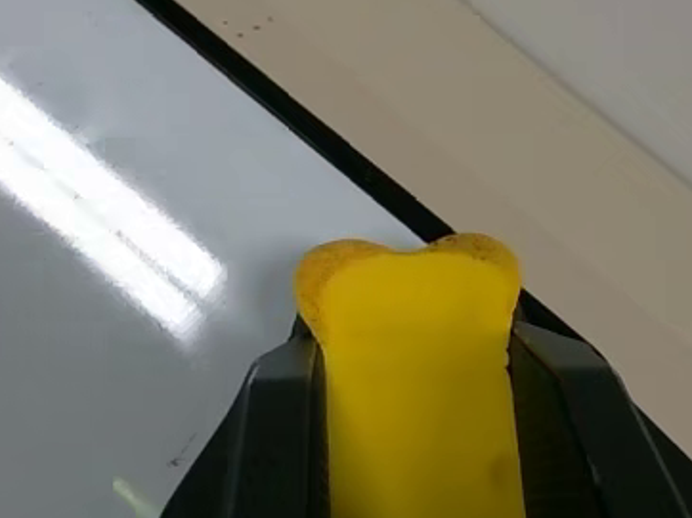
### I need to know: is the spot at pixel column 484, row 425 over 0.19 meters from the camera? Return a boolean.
false

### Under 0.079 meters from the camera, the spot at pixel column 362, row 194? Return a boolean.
false

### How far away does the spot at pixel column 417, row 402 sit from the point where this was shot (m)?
0.092 meters

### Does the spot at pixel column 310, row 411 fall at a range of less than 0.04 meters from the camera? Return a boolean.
false

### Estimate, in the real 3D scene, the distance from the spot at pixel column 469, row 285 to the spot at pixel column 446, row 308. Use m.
0.005 meters

